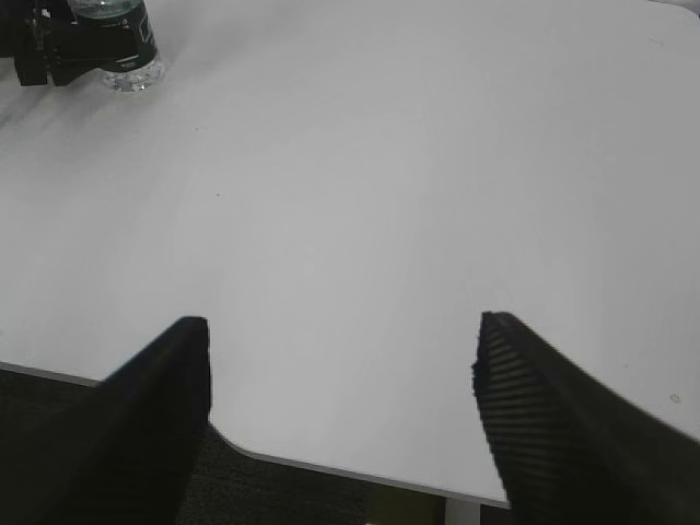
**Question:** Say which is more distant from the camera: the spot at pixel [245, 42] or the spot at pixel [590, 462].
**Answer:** The spot at pixel [245, 42]

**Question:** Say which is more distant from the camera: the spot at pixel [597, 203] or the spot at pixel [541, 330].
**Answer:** The spot at pixel [597, 203]

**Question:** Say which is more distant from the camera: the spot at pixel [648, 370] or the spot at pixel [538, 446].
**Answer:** The spot at pixel [648, 370]

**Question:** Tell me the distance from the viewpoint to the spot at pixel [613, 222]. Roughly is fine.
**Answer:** 45 centimeters

